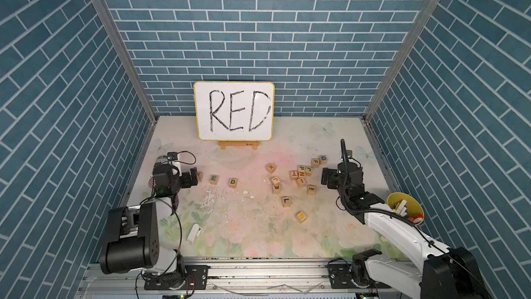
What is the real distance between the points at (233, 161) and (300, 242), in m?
0.45
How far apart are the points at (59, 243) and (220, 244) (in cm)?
48.7
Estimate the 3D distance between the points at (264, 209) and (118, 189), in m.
0.63
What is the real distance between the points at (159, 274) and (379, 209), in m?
0.59
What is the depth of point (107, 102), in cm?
88.1
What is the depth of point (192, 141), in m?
1.12
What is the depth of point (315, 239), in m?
0.84
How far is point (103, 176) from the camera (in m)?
0.85
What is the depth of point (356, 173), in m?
0.65
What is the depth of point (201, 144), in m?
1.11
